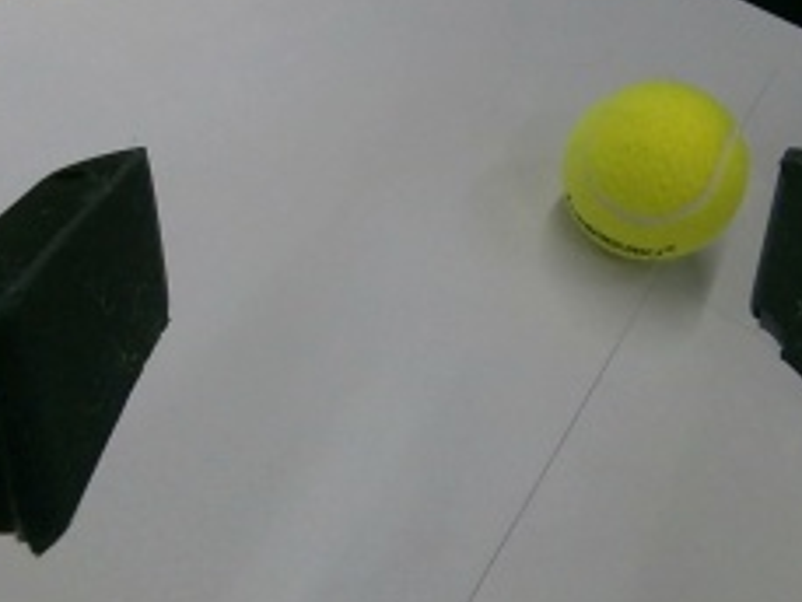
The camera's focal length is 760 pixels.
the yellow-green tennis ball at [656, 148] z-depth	25.9 cm
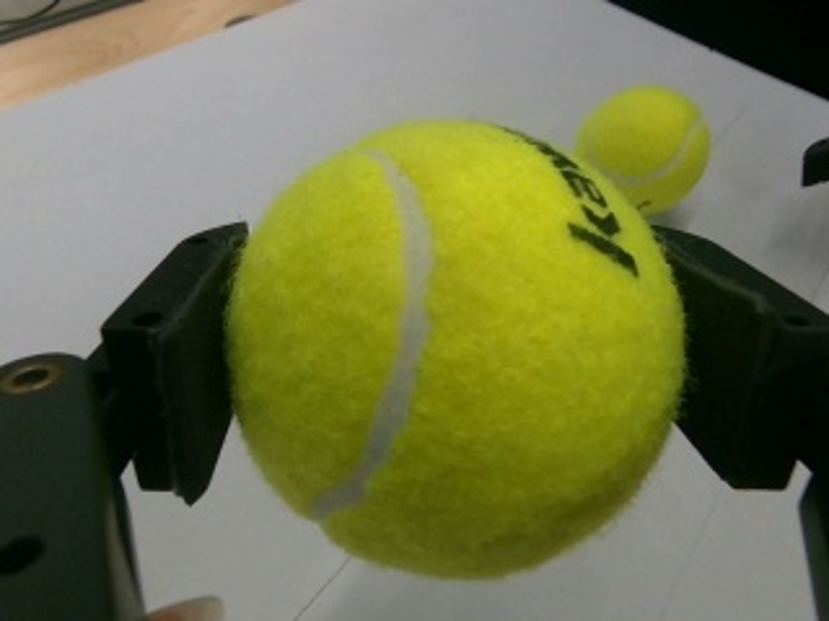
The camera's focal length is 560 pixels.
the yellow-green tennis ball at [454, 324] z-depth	6.6 cm
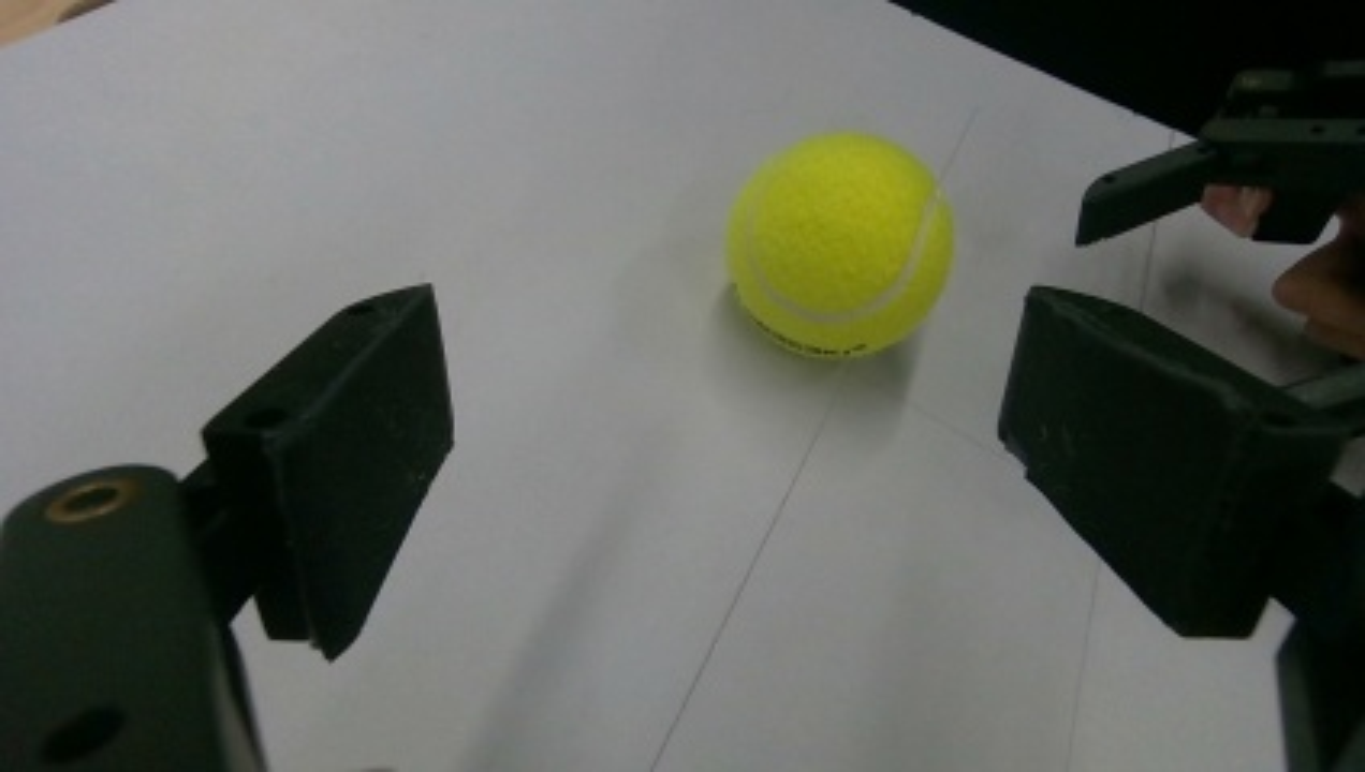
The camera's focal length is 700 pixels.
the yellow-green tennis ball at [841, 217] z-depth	18.2 cm
